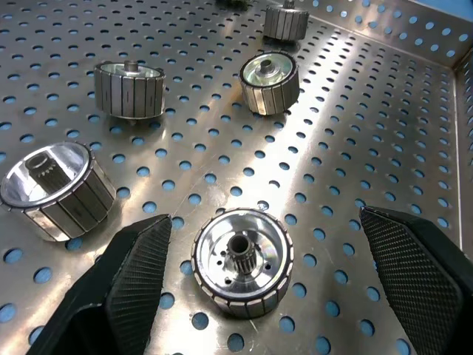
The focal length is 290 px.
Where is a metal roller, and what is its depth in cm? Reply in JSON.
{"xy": [128, 86], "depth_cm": 14.1}
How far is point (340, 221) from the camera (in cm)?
14.5
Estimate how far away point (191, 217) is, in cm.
13.5
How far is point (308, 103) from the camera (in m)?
0.203
